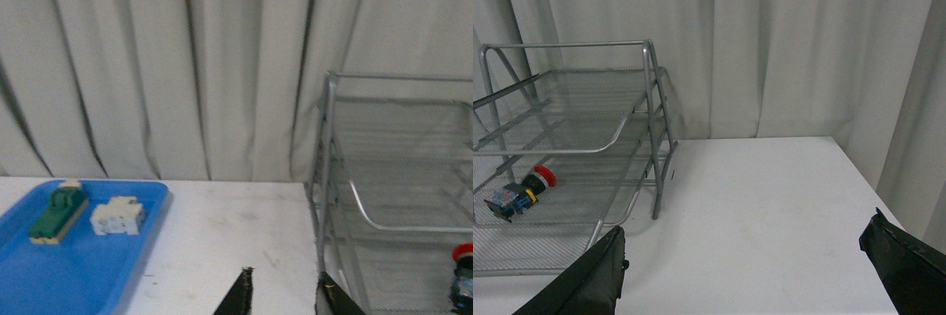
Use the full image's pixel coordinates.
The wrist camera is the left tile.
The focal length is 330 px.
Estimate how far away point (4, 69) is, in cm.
56.8
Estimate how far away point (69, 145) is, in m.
0.657
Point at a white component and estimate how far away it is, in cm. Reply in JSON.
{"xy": [117, 216], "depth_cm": 54.8}
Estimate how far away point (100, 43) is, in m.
0.536
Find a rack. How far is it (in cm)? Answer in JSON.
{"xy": [325, 164], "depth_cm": 46.1}
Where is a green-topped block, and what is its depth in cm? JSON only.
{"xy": [60, 213], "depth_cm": 57.0}
